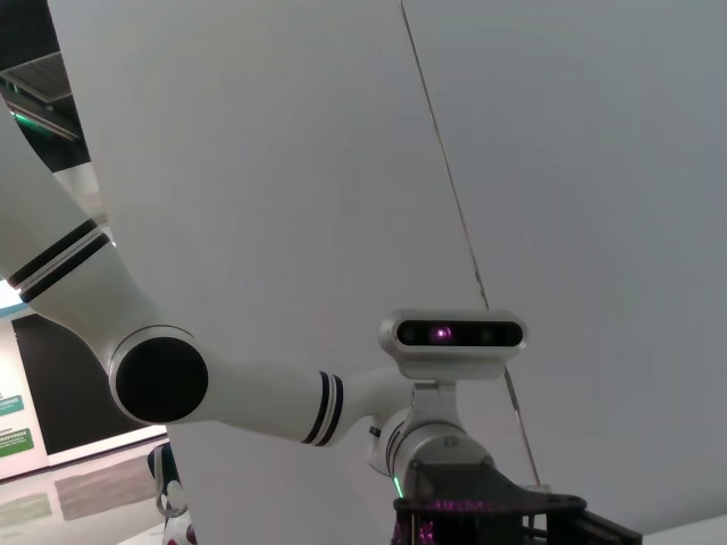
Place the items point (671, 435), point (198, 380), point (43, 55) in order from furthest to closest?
point (43, 55) > point (671, 435) > point (198, 380)

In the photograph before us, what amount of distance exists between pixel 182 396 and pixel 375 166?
1.571 feet

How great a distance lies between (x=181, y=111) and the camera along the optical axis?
87.3cm

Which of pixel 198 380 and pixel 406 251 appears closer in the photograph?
pixel 198 380

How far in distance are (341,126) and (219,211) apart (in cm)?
18.5

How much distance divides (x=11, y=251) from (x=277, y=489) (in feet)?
1.645

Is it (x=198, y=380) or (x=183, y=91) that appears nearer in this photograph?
(x=198, y=380)

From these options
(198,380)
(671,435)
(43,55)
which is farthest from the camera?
(43,55)

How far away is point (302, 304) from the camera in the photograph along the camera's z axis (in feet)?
2.778

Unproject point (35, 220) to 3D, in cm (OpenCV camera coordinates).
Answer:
(-21.0, -3.4, 43.6)

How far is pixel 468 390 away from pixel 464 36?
0.427 m

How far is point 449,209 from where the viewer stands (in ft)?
2.734

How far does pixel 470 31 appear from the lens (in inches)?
32.90

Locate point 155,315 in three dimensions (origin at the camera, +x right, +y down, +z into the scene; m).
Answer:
(-0.143, 0.027, 0.458)

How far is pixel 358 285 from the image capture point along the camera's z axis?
841 mm

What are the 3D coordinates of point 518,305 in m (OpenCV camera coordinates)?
(0.176, 0.038, 0.823)

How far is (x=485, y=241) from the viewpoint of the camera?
828mm

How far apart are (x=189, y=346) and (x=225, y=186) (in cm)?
45.6

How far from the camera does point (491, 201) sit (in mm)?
830

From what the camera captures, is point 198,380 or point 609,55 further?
point 609,55

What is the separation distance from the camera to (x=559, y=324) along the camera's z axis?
816 millimetres

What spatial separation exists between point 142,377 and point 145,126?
53.6 centimetres

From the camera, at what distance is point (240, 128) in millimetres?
864
